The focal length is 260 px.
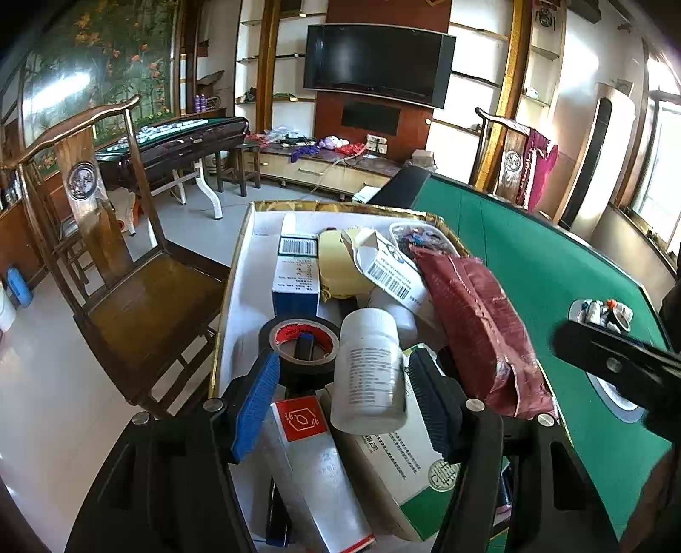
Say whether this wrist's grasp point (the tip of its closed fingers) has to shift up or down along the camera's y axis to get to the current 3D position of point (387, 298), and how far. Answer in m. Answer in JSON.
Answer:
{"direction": "up", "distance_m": 0.028}

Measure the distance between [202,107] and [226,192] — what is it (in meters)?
1.301

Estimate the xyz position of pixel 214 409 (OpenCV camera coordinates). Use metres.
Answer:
(-0.040, 0.038, 0.069)

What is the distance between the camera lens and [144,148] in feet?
2.636

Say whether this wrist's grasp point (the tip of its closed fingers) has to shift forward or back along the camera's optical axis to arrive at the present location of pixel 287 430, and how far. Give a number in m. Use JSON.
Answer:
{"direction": "back", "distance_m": 0.030}

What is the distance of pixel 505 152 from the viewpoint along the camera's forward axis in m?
0.873

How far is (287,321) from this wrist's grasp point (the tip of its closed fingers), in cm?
5.5

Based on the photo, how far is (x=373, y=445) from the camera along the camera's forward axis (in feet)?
0.353

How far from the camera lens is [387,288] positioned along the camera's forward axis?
0.589 ft

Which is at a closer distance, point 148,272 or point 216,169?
point 148,272

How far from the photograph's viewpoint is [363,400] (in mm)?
95

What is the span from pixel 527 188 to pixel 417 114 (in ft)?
4.080

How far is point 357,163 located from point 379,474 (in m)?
2.067

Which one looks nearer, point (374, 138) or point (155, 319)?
point (155, 319)

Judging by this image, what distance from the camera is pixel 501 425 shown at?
2.38 inches

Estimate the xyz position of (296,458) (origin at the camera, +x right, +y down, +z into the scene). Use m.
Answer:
(-0.019, 0.073, 0.094)

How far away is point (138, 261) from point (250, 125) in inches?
90.61

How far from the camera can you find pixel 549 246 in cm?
40.9

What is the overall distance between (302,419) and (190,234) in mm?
1821

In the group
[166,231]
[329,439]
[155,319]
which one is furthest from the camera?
[166,231]

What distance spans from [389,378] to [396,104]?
2.271 m

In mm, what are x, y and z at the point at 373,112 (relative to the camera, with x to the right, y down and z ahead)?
(270, -1489, 1830)

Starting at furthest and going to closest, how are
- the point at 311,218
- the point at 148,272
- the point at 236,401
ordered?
the point at 148,272, the point at 311,218, the point at 236,401

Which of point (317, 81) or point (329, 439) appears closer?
point (329, 439)

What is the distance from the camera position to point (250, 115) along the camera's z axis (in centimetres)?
214.9

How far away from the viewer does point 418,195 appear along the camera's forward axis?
461 mm

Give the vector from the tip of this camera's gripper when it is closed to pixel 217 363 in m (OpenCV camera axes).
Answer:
(-0.069, 0.007, 0.000)
